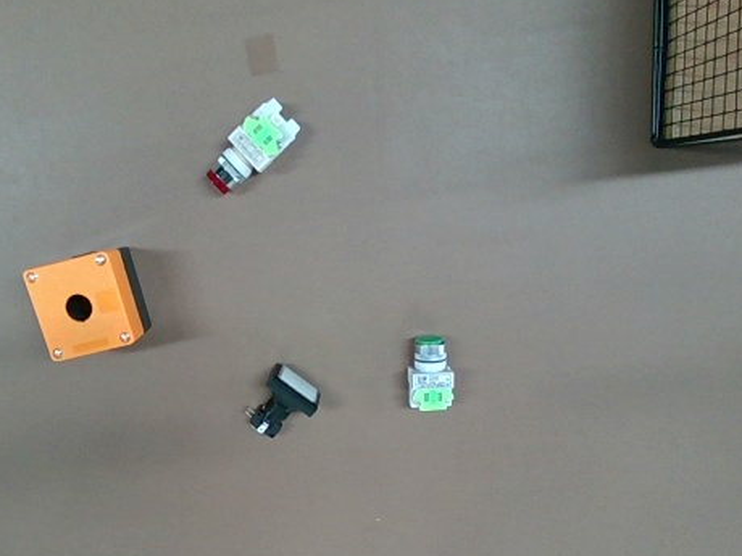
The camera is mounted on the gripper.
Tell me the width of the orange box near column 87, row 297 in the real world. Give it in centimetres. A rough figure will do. Somewhere near 9 cm.
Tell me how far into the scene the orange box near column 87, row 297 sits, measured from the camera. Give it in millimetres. It's roughly 498 mm from the lens.
